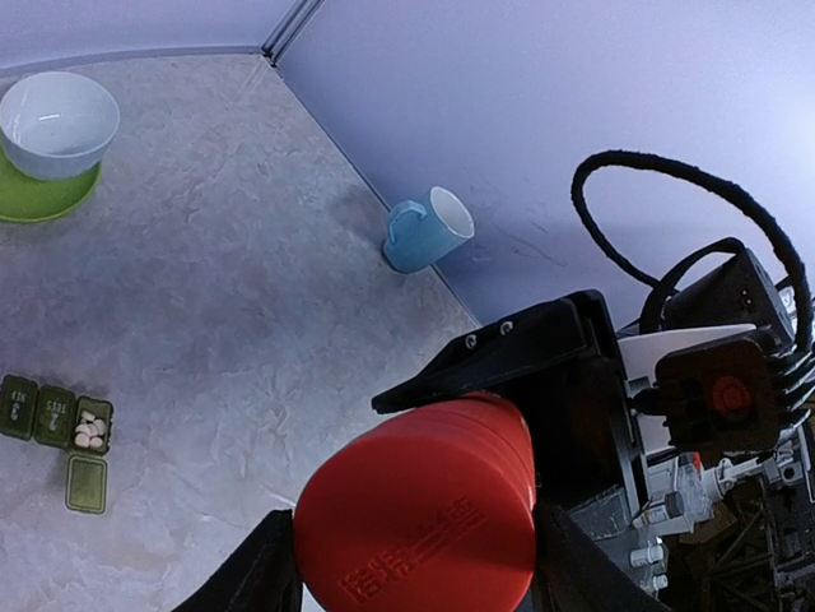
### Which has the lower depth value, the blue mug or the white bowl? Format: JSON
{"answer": "white bowl"}

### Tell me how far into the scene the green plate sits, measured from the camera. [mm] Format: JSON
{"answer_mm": 309}

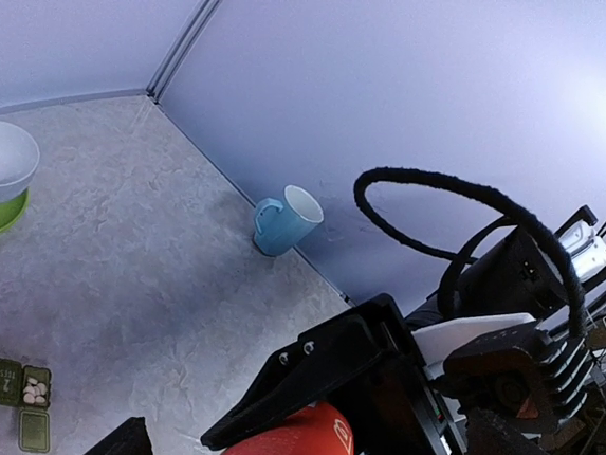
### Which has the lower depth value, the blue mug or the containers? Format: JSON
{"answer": "containers"}

